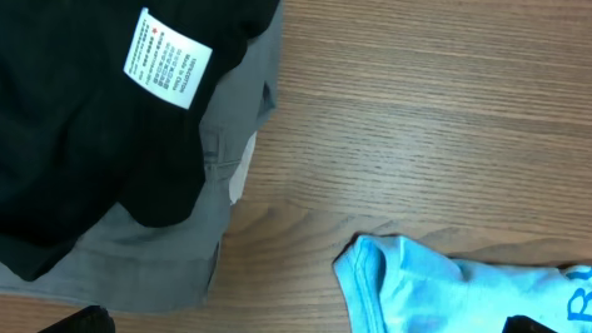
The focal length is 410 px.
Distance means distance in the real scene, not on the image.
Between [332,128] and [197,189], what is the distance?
14.2cm

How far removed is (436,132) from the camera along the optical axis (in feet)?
1.04

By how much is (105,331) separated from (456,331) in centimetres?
28.5

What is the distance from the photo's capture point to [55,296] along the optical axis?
251 mm

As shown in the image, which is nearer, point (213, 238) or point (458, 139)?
point (213, 238)

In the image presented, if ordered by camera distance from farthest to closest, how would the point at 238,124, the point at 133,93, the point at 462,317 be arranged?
the point at 462,317, the point at 238,124, the point at 133,93

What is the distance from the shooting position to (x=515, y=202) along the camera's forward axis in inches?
12.50

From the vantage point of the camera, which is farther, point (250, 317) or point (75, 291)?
point (250, 317)

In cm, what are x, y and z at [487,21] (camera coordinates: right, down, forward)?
(15.0, -11.3, 31.8)

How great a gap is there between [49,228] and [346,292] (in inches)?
8.36

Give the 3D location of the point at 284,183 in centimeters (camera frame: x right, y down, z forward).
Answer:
(-0.9, 1.3, 31.6)

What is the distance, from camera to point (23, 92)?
17.8 cm

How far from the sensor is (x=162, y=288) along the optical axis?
0.24 m

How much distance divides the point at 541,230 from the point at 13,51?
1.188 ft

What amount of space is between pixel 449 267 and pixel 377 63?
0.17 meters

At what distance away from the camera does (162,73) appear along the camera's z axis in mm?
157

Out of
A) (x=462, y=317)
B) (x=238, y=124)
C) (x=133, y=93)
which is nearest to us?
(x=133, y=93)

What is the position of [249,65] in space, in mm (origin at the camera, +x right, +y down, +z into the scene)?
(-26, -56, 232)

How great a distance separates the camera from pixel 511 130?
0.32 m

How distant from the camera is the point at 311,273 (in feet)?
1.04

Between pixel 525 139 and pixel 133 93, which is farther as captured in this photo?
pixel 525 139

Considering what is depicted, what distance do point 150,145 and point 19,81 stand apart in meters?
0.06

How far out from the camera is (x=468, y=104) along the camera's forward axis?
1.043 ft
